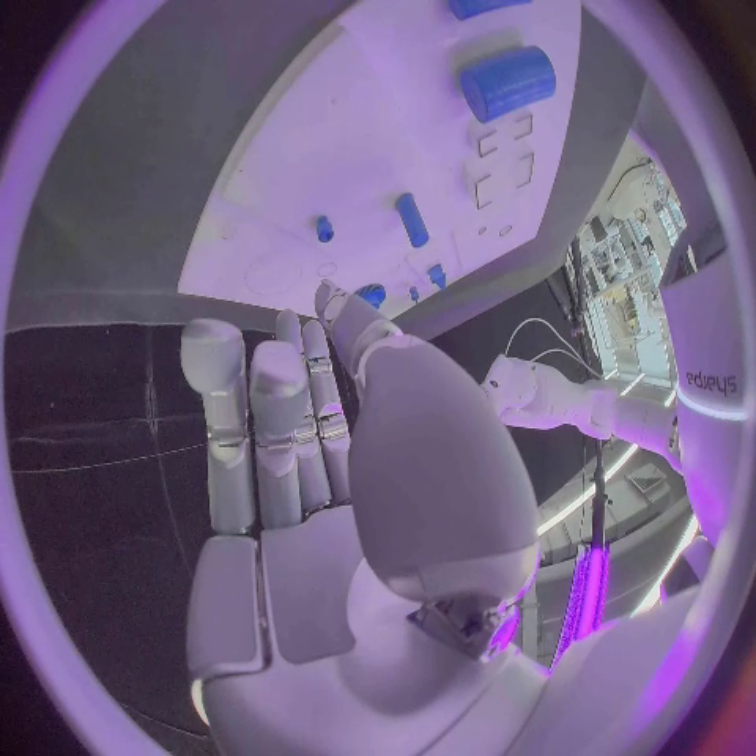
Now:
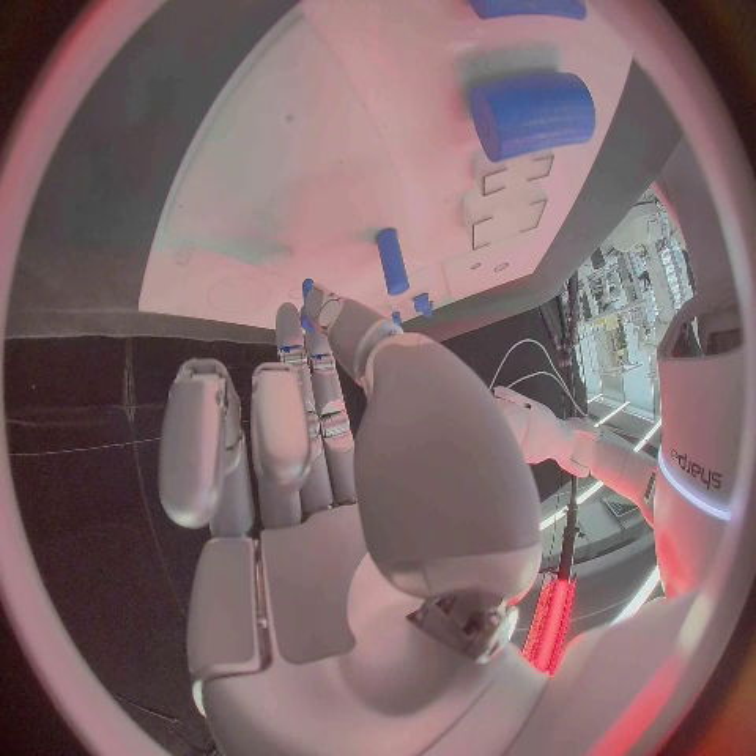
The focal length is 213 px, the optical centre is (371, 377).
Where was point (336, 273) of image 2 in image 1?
[361, 245]
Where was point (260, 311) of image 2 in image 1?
[291, 291]
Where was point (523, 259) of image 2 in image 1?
[524, 220]
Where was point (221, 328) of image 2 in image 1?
[252, 313]
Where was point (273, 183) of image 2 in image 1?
[315, 155]
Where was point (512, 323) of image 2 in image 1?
[522, 299]
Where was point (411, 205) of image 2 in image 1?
[424, 173]
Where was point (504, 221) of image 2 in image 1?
[501, 177]
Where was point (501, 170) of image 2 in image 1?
[492, 133]
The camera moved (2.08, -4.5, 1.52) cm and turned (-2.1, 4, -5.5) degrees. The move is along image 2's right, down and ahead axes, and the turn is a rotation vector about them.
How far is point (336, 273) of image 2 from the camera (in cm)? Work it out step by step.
Match in image 1: (361, 245)
Lens distortion: too large to triangulate
Depth by eye ≈ 20.1 cm
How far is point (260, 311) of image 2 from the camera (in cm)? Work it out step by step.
Match in image 1: (291, 291)
Lens distortion: too large to triangulate
Depth by eye ≈ 22.5 cm
